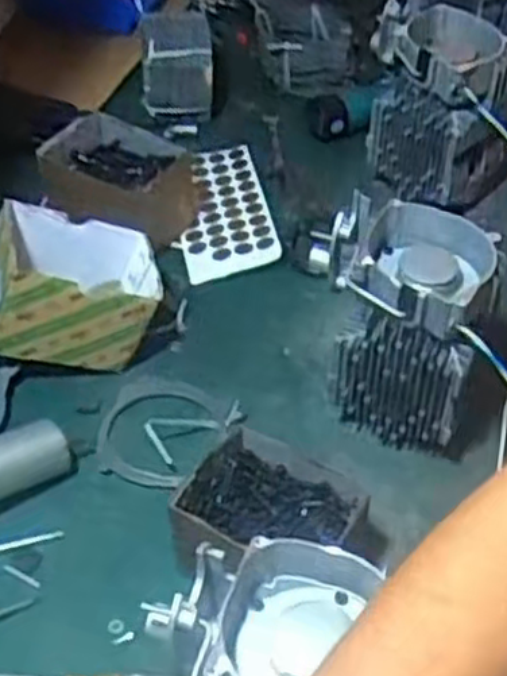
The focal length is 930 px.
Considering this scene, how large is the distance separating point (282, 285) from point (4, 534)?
0.39 m

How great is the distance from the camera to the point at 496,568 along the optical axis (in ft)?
1.18

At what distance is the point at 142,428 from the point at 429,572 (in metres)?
0.54

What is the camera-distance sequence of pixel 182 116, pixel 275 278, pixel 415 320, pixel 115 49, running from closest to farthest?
pixel 415 320, pixel 275 278, pixel 182 116, pixel 115 49

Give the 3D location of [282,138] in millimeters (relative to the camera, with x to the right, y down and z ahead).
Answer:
(40, -249, 1204)

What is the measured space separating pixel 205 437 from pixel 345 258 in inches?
9.00

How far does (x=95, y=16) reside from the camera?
53.02 inches

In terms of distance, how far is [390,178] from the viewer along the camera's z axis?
1113 mm

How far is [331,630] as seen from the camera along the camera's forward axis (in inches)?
22.16

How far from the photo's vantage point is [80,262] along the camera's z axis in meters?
0.95

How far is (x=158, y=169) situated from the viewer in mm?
1042

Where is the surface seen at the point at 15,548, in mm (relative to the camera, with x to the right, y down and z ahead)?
(-197, 179, 813)

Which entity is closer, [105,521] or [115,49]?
[105,521]

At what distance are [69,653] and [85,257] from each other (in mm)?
384

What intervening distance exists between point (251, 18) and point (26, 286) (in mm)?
631

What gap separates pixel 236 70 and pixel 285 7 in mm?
106

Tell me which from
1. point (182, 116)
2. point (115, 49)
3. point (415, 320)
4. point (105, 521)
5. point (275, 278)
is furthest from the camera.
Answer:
point (115, 49)

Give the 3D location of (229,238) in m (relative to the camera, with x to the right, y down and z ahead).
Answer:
(-0.023, -0.110, 1.075)

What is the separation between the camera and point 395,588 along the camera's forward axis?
1.285 ft

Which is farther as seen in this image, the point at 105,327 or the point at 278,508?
the point at 105,327

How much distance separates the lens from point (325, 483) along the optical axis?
2.487ft

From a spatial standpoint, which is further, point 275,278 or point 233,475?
point 275,278

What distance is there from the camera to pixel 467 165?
1.08 metres
